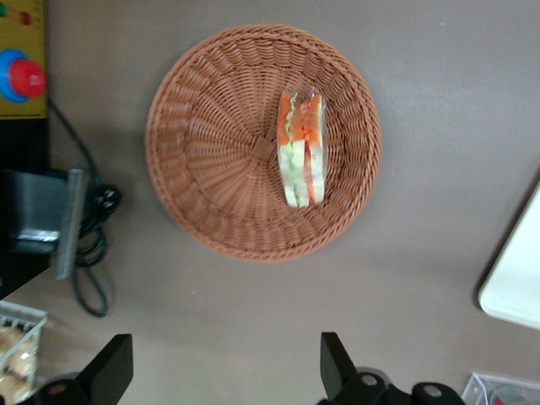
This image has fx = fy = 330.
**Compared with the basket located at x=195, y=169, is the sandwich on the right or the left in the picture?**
Right.

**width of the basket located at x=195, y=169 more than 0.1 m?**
Yes.

